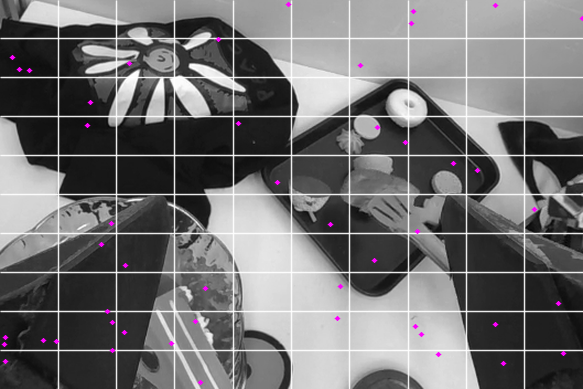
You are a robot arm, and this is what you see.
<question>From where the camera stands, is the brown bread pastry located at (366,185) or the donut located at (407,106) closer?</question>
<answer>The brown bread pastry</answer>
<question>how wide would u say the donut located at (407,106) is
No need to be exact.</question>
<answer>7 centimetres</answer>
